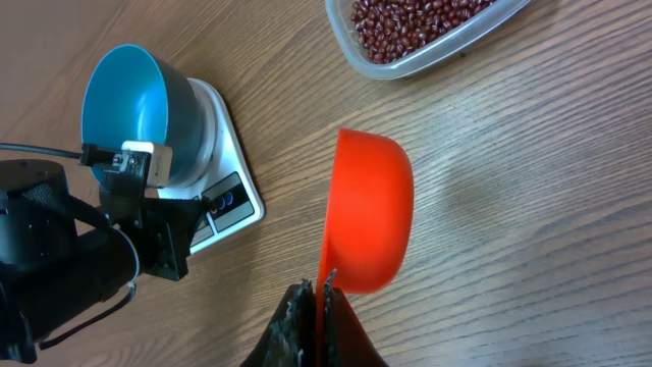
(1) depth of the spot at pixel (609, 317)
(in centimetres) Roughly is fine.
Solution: The camera is 24cm from the spot at pixel (609, 317).
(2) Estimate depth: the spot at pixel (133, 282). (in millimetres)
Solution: The depth is 304mm.
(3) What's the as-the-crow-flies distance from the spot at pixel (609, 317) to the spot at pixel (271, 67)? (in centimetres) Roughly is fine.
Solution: My estimate is 39cm.
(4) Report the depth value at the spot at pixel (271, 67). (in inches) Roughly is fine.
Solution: It's about 16in away.
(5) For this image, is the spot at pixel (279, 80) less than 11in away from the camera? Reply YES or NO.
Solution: NO
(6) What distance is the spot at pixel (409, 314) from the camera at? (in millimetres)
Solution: The camera is 314mm from the spot at pixel (409, 314).
